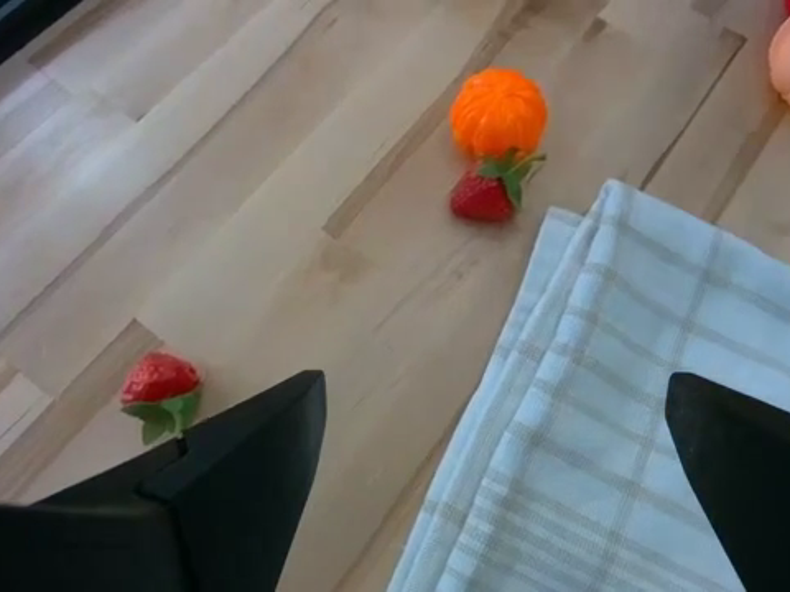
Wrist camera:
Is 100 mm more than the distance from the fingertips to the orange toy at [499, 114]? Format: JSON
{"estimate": false}
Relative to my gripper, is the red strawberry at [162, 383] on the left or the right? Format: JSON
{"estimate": "left"}
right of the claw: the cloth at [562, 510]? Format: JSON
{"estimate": true}
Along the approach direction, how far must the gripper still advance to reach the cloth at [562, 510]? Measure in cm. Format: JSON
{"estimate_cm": 8.5}
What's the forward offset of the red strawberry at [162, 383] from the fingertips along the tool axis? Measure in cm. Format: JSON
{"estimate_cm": 11.6}
